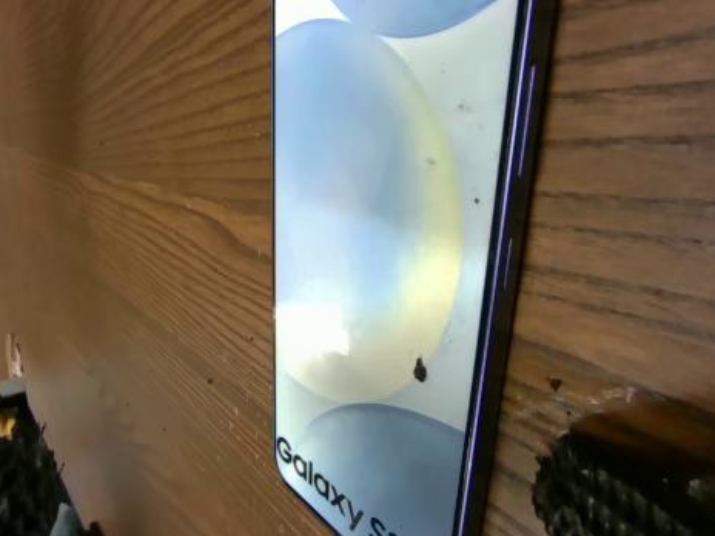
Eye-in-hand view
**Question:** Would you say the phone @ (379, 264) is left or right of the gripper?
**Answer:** Right.

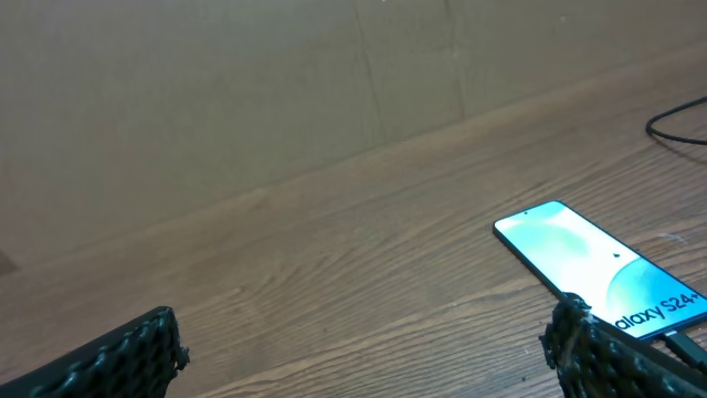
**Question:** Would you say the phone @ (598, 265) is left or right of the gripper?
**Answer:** Right.

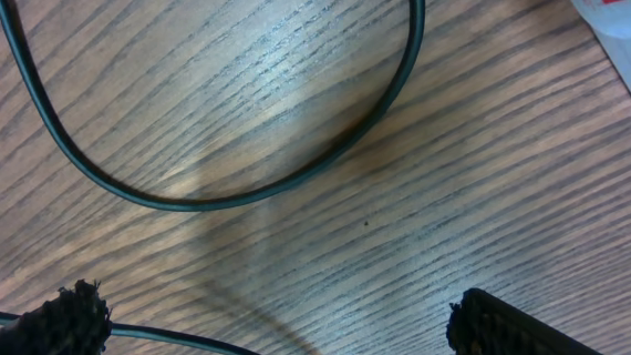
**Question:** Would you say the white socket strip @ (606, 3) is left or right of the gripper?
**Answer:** Right.

